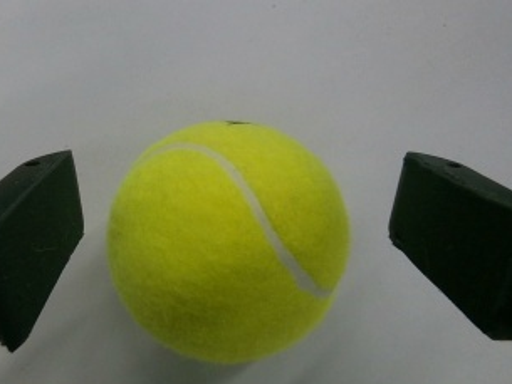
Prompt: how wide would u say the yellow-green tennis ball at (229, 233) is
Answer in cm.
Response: That'd be about 5.7 cm.

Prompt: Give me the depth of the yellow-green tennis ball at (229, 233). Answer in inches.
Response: 2.9 in or so.

